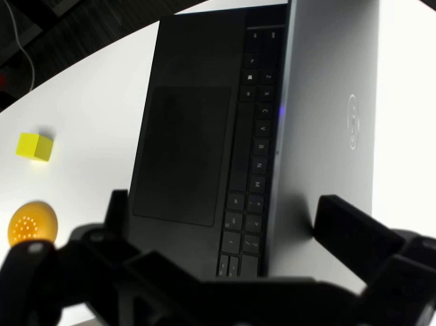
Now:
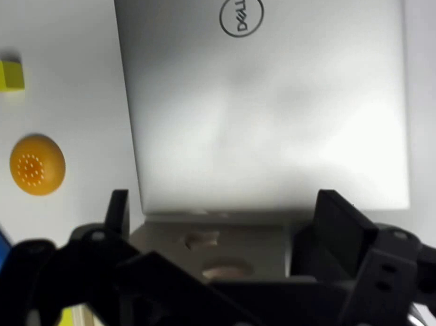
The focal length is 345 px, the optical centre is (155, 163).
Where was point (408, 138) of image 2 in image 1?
hidden
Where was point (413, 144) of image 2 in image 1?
hidden
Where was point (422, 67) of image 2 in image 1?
hidden
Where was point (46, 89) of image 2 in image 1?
[66, 167]
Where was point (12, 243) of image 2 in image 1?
out of view
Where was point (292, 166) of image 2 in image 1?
hidden
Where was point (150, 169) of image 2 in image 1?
hidden
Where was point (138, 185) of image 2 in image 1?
hidden
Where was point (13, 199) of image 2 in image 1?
out of view
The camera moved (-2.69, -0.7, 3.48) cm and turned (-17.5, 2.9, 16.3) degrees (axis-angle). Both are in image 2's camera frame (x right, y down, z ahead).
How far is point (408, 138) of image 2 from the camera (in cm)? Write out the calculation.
Same point in image 1: hidden, so can't triangulate
Estimated depth: about 26.4 cm
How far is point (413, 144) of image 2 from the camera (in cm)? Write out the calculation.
Same point in image 1: hidden, so can't triangulate
Estimated depth: about 27.2 cm
